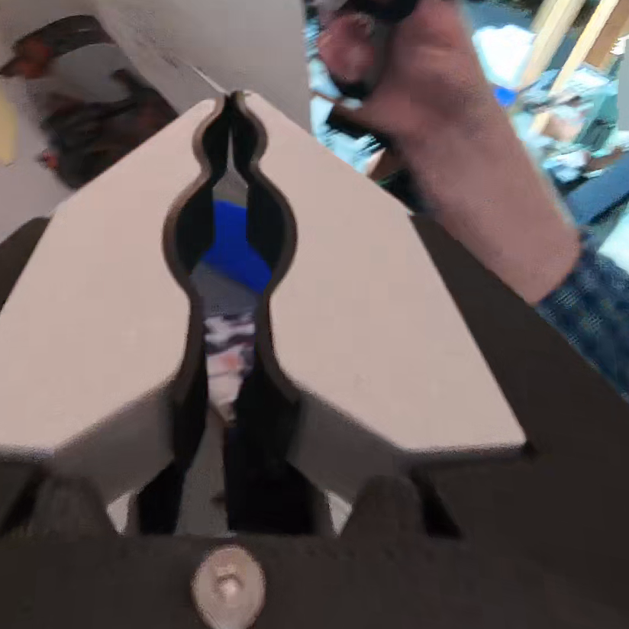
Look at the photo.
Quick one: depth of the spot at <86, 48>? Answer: About 228 millimetres.
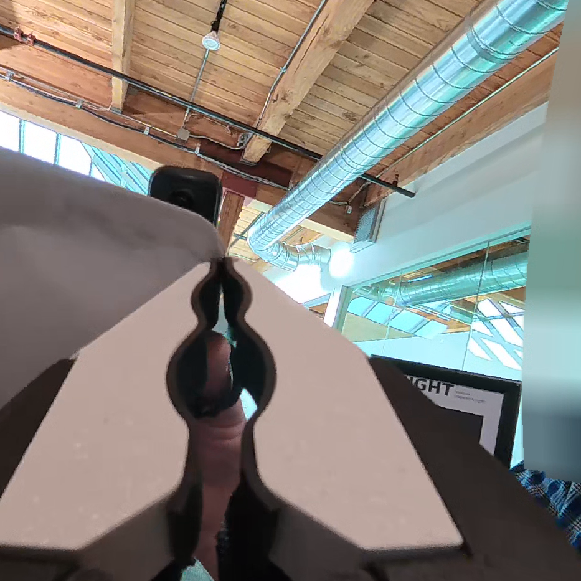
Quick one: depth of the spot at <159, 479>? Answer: About 69 millimetres.
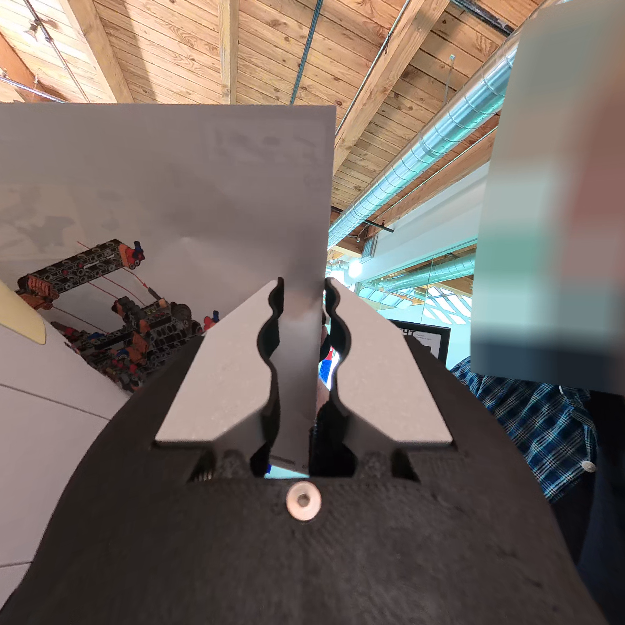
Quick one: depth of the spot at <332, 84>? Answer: About 2525 millimetres.
